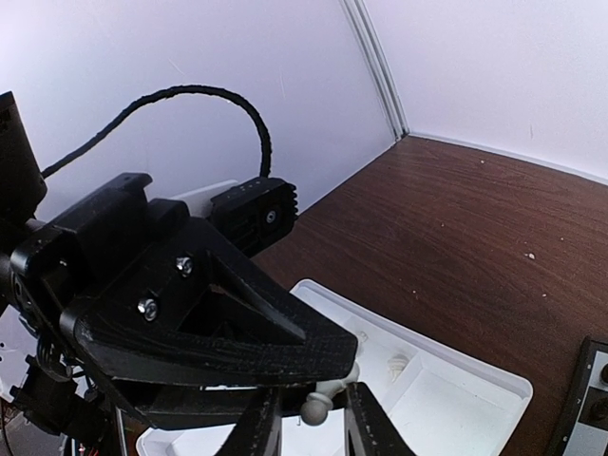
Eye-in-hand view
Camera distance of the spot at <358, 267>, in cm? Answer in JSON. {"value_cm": 40.8}
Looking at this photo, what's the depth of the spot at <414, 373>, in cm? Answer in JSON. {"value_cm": 25.4}
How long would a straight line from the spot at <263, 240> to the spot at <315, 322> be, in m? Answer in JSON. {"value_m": 0.089}
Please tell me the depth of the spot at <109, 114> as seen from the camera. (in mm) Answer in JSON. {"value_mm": 405}
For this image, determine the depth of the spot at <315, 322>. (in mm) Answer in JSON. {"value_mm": 97}
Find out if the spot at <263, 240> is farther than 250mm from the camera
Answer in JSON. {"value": false}
